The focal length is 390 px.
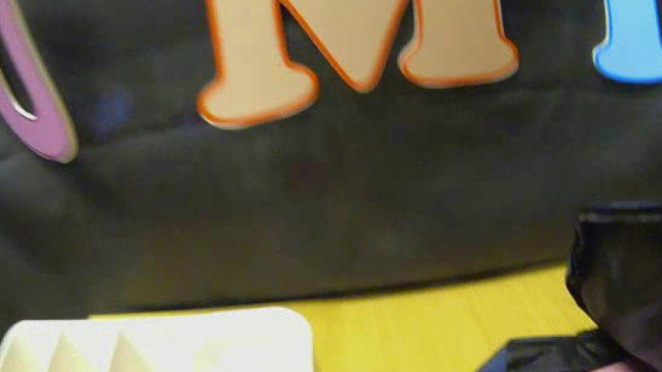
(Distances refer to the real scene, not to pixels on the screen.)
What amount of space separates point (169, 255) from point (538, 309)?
1.796 ft

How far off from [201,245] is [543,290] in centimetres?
52.6

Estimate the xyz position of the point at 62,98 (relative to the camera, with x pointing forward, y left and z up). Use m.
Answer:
(0.355, 0.308, 0.125)

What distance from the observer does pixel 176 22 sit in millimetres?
341

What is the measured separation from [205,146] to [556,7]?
0.442 meters

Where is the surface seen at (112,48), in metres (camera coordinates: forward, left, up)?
(0.349, 0.237, 0.176)

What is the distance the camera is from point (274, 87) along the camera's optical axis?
0.368 metres

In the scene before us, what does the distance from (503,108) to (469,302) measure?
0.332 meters

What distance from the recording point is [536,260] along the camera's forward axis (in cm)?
52.6

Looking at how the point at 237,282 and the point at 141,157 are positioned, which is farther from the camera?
the point at 237,282

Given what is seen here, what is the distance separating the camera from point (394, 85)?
0.386 metres

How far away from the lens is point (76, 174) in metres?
0.417

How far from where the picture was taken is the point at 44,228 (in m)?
0.467

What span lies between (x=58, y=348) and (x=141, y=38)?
0.352 metres

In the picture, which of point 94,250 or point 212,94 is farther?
point 94,250

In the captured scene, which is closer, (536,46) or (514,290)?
(536,46)

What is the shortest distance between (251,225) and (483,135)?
303mm

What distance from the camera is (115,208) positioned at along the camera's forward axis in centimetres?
45.0

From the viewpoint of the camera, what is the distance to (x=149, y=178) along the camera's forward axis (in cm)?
42.7

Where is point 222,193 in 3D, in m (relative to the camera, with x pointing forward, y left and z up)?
(0.441, 0.127, -0.008)

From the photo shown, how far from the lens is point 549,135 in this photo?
16.96 inches
